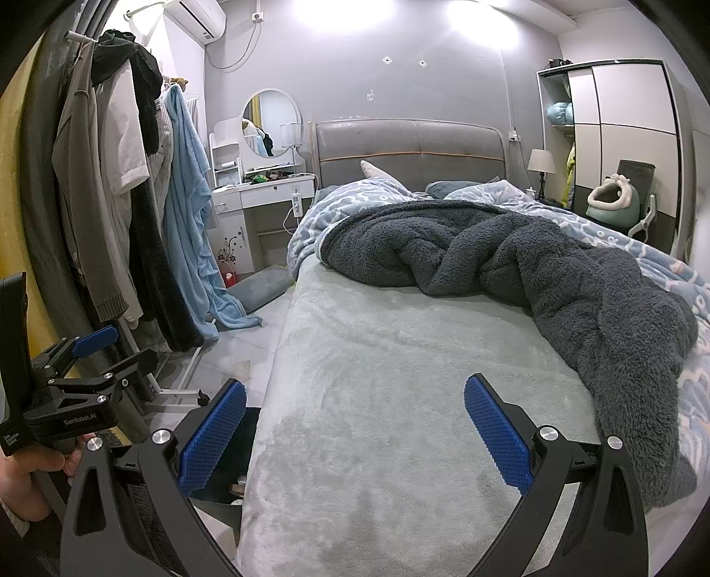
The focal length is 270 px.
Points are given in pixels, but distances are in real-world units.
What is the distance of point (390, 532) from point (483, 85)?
2683 mm

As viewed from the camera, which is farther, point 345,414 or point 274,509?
point 345,414

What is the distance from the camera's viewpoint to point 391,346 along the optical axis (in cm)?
38.4

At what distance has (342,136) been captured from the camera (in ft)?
5.319

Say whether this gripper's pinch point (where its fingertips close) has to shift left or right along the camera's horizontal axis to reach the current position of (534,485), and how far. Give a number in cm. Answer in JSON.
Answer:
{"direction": "right", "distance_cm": 4.4}

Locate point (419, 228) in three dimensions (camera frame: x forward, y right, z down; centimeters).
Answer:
(52.5, 13.1, -14.2)

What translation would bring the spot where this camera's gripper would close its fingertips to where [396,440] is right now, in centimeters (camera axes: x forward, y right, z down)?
(11.3, 4.1, 10.4)

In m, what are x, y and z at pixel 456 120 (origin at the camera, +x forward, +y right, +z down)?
(1.719, 0.816, -1.426)

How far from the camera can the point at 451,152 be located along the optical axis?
1705 mm

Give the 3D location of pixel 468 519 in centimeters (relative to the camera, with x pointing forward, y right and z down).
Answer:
(15.2, 9.3, 18.0)

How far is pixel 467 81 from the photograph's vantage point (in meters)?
1.575

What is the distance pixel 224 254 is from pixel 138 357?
5.689 feet

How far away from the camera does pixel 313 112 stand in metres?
1.626

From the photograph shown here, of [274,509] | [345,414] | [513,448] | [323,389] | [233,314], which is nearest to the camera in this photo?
[513,448]

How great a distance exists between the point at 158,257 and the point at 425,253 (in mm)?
652

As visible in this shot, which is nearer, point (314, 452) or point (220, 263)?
point (314, 452)

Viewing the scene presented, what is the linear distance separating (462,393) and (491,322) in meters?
0.180

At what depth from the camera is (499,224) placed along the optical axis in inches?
17.71

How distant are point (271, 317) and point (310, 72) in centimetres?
178.5

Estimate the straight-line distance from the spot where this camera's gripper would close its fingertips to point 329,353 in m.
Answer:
0.265

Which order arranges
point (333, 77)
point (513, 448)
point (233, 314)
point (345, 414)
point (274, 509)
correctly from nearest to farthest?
point (513, 448)
point (274, 509)
point (345, 414)
point (233, 314)
point (333, 77)

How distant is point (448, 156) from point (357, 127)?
0.691 metres

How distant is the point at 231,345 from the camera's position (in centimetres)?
117.1

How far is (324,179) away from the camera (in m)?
1.674

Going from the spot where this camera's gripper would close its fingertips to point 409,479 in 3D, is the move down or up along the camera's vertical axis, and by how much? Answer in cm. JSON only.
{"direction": "down", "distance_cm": 12.4}

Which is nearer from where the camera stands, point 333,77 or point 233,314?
point 233,314

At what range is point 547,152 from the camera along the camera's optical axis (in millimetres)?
1666
